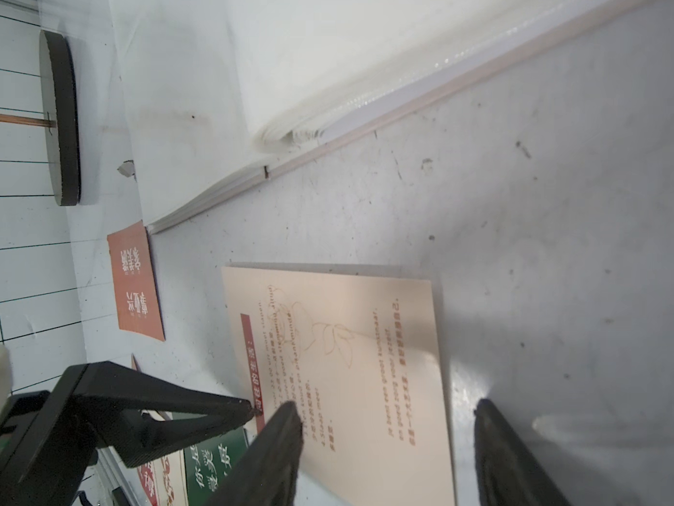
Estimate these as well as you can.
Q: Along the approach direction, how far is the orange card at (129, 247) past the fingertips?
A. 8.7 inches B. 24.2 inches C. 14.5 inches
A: A.
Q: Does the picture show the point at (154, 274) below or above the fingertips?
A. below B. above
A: B.
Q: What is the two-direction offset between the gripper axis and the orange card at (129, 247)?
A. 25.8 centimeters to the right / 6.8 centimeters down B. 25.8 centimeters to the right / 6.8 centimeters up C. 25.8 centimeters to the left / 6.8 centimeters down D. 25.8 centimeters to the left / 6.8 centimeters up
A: C.
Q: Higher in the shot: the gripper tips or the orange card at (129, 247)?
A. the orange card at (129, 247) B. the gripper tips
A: A.
